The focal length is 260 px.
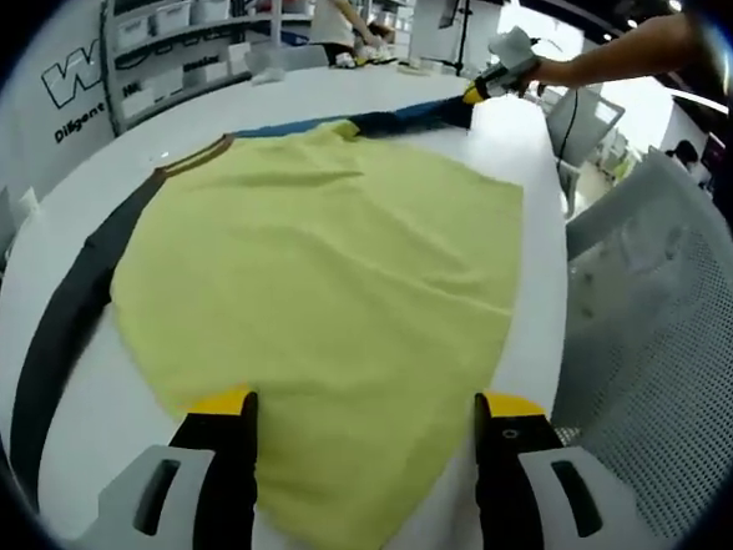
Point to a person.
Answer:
(338, 16)

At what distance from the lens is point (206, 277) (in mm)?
159

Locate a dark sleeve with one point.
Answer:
(67, 316)

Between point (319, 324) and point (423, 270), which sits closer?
point (319, 324)

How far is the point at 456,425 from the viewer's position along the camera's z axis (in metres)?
0.111

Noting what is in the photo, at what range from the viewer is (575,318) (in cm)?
16.7

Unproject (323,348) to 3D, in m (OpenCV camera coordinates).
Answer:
(-0.023, 0.039, 0.136)

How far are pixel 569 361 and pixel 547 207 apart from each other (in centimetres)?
20.0

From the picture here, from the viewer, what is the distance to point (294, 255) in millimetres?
177

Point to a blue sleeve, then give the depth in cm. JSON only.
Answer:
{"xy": [404, 116], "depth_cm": 35.9}

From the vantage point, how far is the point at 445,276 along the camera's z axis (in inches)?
6.85

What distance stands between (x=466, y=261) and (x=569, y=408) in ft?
0.426

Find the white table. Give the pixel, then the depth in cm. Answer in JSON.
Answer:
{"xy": [541, 227], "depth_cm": 22.8}

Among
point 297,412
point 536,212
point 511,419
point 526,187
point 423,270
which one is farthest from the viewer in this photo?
point 526,187

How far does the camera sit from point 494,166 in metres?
0.312

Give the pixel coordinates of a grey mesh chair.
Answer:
(666, 353)

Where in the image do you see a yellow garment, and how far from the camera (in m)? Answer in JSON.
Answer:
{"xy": [329, 267], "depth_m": 0.172}

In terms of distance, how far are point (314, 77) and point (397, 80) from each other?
30.5 centimetres

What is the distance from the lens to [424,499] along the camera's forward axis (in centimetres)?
8.7

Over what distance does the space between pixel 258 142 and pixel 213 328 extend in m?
0.268

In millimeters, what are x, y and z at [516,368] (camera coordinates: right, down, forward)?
(89, 56, 132)

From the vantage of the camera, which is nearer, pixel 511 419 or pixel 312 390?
pixel 511 419

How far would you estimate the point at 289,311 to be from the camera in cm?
14.9
